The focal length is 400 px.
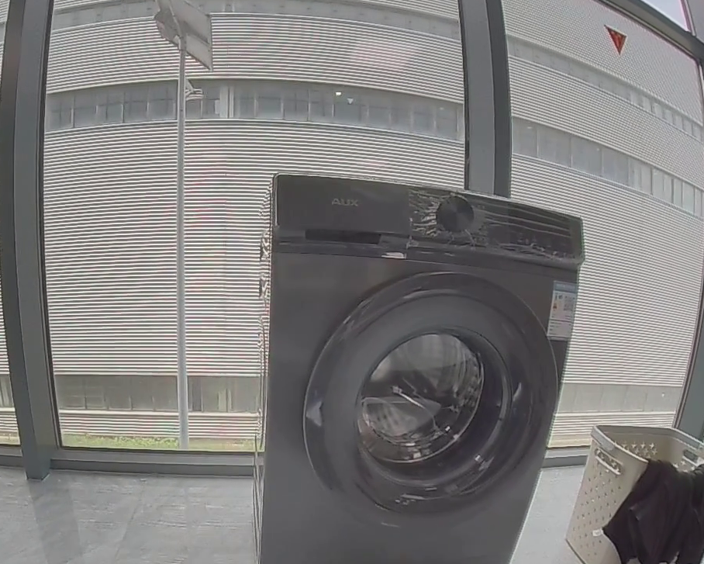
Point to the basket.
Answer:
(608,501)

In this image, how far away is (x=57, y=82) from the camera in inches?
43.20

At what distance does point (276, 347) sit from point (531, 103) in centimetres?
142.2

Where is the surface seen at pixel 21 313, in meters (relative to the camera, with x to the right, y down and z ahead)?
(-0.973, 0.041, 0.947)

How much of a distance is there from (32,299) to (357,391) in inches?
42.36

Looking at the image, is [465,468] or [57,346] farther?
[57,346]

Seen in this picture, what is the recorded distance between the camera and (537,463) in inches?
31.17

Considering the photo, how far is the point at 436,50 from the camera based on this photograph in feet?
4.651

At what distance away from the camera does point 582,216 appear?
1.596 m

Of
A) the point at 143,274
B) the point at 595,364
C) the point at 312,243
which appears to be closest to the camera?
the point at 312,243

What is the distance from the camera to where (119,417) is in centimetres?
117.0

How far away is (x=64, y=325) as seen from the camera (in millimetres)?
1118

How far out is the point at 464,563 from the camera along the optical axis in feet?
2.510

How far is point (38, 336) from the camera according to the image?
1035 millimetres

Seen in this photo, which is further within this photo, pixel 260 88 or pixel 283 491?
pixel 260 88

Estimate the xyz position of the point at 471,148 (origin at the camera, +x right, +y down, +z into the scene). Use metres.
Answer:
(0.414, -0.461, 1.430)

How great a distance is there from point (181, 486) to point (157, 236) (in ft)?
2.697

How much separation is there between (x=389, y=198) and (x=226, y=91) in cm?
86.4

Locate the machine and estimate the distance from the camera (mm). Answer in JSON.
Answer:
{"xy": [408, 401], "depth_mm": 741}
